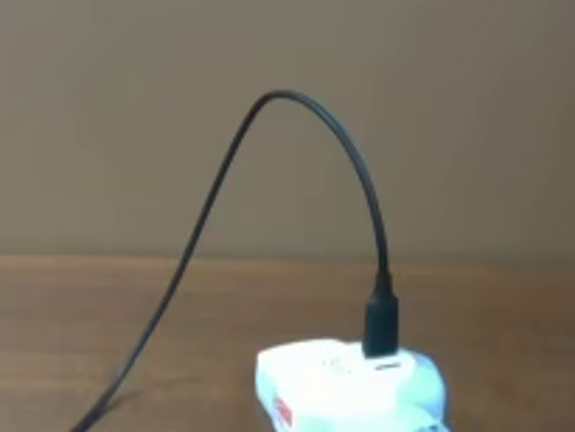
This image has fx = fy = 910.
the spot at column 158, row 127 z distance from camera:
60.0 cm
the spot at column 545, row 26 / the spot at column 29, row 1 distance:
31.6 cm
the spot at column 447, row 413–the spot at column 455, row 427 distance:
1.1 cm
